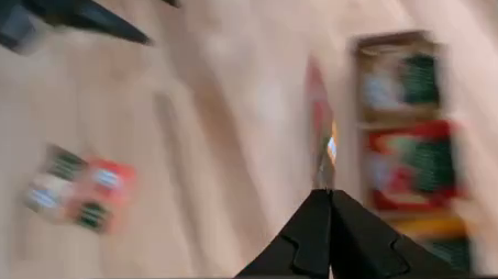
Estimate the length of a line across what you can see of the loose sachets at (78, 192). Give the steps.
Physical size ≈ 7.5 cm
Endpoints: (71, 222), (87, 159)
Size in the image = √((87 - 71)² + (222 - 159)²) = 65 px
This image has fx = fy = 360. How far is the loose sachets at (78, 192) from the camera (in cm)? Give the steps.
Depth = focal length × physical size / size in the image = 360 × 7.5 / 65 = 41.5 cm
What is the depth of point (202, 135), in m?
0.406
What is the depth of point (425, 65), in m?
0.303
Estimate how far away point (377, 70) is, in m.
0.336
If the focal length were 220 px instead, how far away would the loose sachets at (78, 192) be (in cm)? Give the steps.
Depth = focal length × physical size / size in the image = 220 × 7.5 / 65 = 25.4 cm
